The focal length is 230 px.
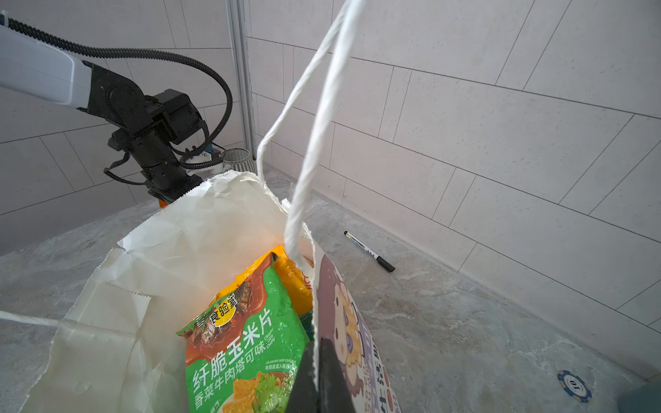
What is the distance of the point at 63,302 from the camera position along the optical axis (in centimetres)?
39.7

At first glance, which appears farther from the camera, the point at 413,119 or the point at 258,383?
the point at 413,119

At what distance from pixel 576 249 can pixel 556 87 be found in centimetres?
24.4

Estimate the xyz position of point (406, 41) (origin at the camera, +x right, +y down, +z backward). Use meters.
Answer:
(0.160, -0.306, -0.418)

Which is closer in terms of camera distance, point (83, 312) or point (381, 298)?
point (83, 312)

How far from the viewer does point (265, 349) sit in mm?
175

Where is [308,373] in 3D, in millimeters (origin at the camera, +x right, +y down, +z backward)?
(-3, 45, -74)

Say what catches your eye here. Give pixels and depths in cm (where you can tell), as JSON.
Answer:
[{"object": "green snack packet", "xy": [250, 343], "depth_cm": 18.9}, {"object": "ribbed bowl", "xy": [236, 159]}, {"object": "blue poker chip", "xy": [574, 385], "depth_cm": 36.1}]

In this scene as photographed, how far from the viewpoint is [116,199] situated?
0.62 metres

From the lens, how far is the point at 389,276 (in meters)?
0.49

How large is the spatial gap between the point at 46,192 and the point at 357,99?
723 mm

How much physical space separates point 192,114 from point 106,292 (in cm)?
25.2

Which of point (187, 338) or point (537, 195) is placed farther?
point (537, 195)

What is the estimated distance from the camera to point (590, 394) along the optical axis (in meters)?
0.35

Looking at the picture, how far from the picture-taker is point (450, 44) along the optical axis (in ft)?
1.25

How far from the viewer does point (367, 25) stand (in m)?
0.45

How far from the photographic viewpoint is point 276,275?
21.6 cm

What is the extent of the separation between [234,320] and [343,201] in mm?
513
